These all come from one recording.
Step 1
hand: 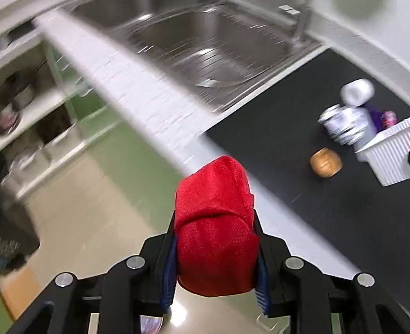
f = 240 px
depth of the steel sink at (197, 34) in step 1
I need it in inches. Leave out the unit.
24.1
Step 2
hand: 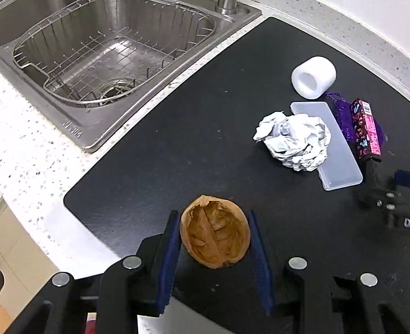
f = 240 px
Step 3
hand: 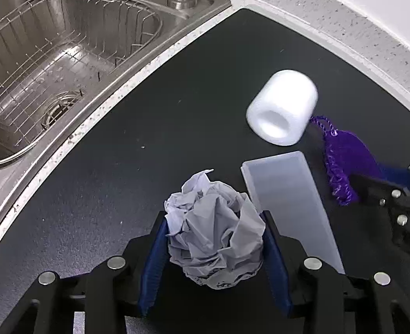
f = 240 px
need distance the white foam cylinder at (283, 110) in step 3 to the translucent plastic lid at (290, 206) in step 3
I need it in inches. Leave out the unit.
2.6
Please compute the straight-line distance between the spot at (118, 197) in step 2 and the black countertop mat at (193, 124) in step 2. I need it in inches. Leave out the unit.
4.0
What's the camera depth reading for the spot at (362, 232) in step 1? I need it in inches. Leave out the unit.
9.7
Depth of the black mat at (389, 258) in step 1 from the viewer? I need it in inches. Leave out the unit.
8.9
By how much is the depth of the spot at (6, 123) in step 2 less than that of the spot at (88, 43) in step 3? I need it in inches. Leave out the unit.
6.5
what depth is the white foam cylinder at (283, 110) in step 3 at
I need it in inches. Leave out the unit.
6.0
